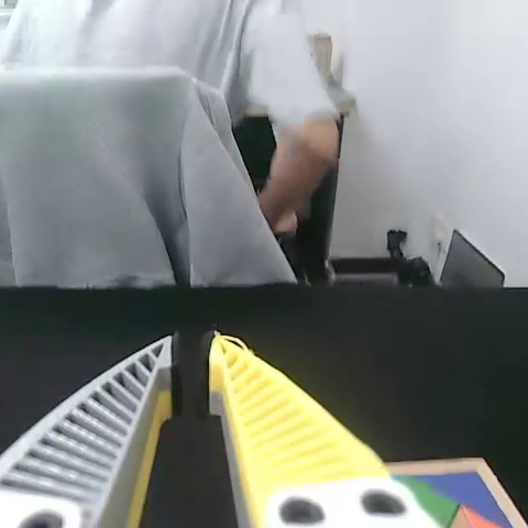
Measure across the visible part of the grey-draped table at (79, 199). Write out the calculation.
Actual span: about 23.1 cm
Endpoints: (79, 69), (79, 287)
Apparent span = 287 - 69 = 218 px
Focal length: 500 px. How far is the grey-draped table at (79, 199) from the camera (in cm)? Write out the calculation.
Distance = focal length * actual span / apparent span = 500 * 23.1 / 218 = 53.0 cm
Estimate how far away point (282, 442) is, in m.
0.089
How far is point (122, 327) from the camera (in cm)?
51.5
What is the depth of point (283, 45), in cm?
76.9
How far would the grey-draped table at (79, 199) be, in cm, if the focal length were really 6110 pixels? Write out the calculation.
Distance = focal length * actual span / apparent span = 6110 * 23.1 / 218 = 647.4 cm
